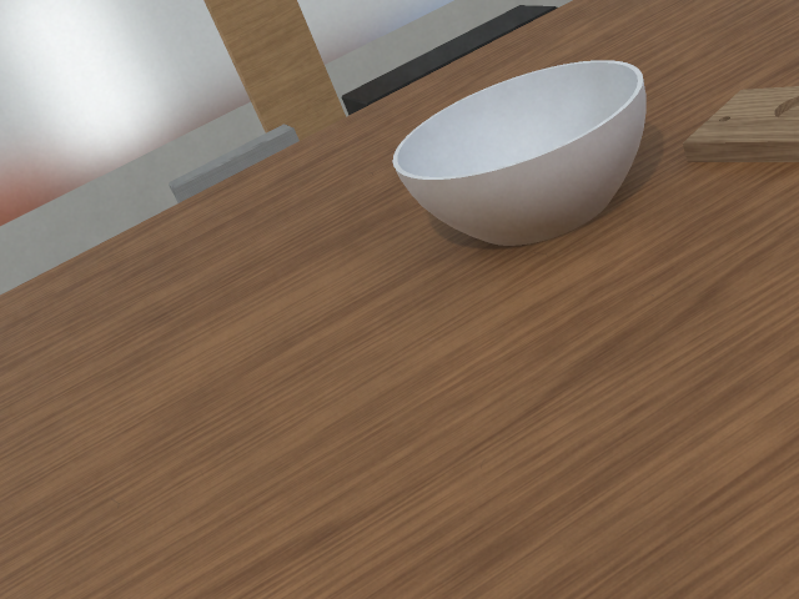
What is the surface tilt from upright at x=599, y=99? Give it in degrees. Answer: 20
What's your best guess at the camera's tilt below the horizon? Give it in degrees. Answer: 26
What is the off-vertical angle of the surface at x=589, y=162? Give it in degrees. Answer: 15
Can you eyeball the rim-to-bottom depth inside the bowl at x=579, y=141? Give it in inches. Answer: 2.0
